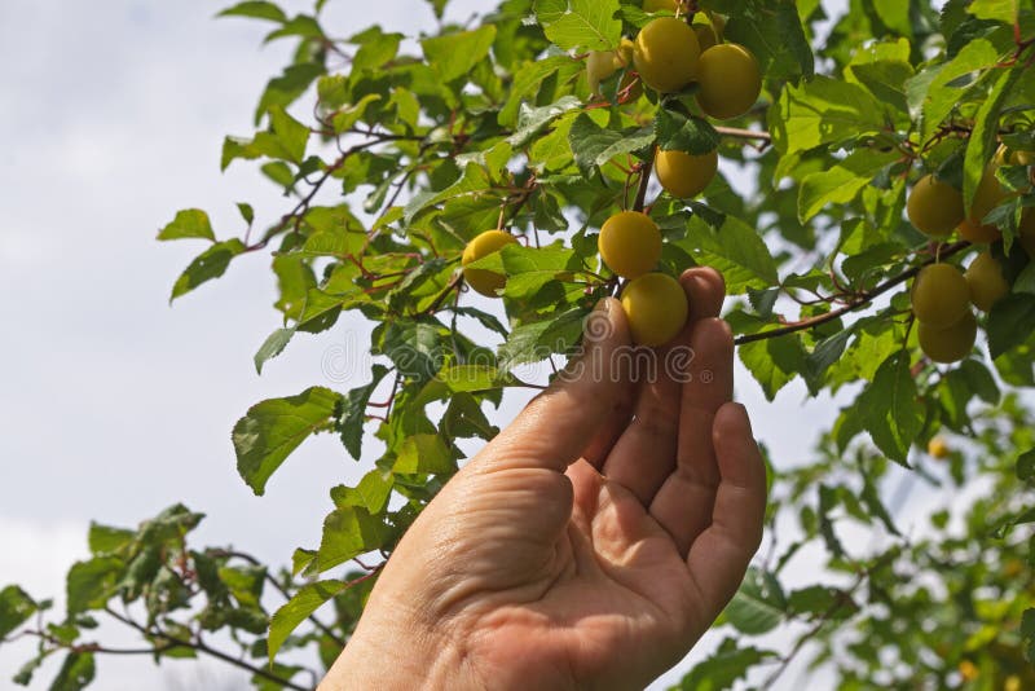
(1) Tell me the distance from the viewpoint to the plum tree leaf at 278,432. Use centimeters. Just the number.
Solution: 60
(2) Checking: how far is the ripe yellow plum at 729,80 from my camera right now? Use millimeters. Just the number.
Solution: 521
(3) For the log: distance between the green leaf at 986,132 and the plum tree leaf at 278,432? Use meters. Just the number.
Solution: 0.28
